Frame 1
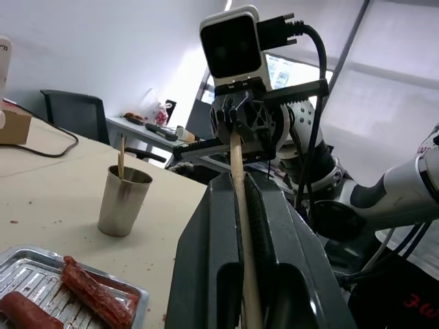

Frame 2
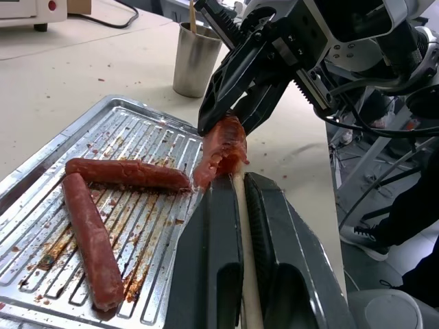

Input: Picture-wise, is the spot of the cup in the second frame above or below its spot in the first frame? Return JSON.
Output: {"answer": "above"}
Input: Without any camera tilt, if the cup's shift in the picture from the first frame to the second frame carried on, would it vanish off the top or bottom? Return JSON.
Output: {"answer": "top"}
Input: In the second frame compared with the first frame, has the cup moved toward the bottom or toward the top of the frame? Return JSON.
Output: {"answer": "toward the top"}
